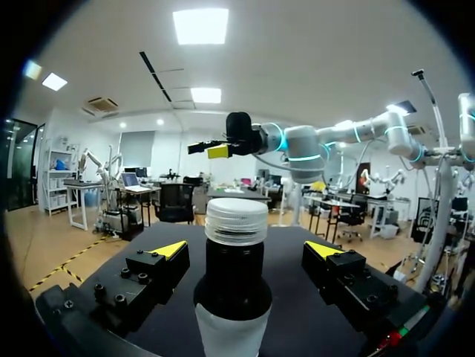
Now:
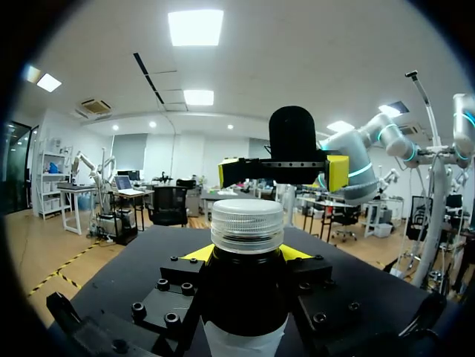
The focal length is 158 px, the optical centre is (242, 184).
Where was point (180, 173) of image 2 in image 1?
[188, 170]
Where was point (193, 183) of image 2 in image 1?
[200, 180]
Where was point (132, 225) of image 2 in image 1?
[138, 222]
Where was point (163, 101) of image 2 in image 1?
[171, 99]
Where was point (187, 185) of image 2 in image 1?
[194, 182]
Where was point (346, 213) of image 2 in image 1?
[353, 213]
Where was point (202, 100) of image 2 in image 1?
[209, 97]
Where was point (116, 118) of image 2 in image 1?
[123, 116]
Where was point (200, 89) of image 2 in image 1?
[207, 87]
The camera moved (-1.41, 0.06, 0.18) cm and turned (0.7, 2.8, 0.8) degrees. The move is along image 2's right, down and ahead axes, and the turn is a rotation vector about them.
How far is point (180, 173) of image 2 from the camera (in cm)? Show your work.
Match in image 1: (188, 170)
Lens distortion: small
With the camera's turn undone = (188, 170) rotated by (-0.7, -2.8, -0.8) degrees = (179, 173)
Parallax in x = 179 − 180 = -1 px, too small to triangulate
Depth ≈ 380.2 cm
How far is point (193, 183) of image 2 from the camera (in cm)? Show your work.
Match in image 1: (200, 180)
Lens distortion: small
With the camera's turn undone = (200, 180) rotated by (-0.7, -2.8, -0.8) degrees = (192, 183)
Parallax in x = 192 − 193 = -1 px, too small to triangulate
Depth ≈ 202.9 cm
